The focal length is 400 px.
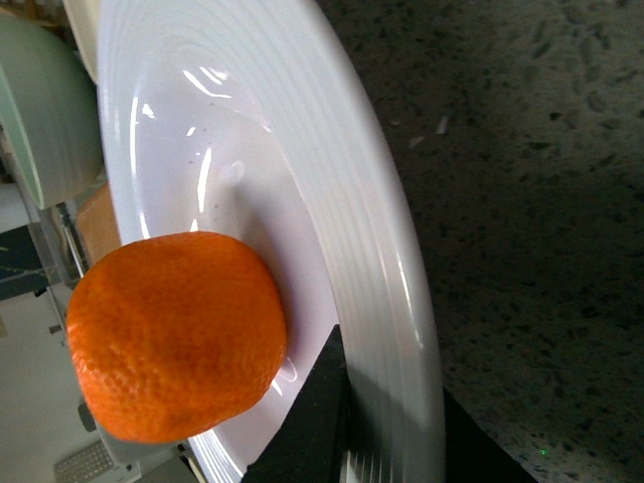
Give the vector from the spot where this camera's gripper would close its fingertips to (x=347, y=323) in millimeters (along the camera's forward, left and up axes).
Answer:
(-24, 3, 8)

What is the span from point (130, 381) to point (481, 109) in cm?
11.2

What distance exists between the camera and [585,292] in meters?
0.079

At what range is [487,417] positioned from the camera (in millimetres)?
108

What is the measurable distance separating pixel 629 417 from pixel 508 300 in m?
0.031

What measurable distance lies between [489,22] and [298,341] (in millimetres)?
115

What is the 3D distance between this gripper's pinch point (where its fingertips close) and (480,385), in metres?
0.037

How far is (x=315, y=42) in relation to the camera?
0.061 meters

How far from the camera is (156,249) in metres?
0.134

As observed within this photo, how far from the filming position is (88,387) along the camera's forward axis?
4.53 inches

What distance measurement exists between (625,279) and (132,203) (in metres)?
0.211

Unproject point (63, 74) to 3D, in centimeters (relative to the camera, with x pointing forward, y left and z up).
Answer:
(26.9, 17.5, 11.6)

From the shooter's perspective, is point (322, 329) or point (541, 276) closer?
point (541, 276)

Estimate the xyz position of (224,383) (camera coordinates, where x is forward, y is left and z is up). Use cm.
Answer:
(12.0, 2.9, -4.1)

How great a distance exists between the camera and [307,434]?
0.066 m

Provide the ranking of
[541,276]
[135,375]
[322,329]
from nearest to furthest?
1. [541,276]
2. [135,375]
3. [322,329]

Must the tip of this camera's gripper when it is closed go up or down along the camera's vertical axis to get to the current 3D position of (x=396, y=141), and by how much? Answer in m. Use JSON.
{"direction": "up", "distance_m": 0.048}

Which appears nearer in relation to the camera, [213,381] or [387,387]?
[387,387]

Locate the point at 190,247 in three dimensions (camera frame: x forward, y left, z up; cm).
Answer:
(13.9, 4.6, 0.0)

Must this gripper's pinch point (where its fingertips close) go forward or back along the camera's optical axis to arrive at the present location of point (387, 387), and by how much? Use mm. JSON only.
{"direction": "back", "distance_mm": 32}

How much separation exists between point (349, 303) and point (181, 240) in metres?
0.088

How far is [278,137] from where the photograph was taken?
0.257 feet

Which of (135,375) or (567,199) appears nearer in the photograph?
(567,199)

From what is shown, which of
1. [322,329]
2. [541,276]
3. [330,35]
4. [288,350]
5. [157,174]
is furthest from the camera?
[157,174]

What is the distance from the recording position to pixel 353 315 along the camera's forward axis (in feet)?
0.241

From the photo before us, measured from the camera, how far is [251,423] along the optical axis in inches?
7.03
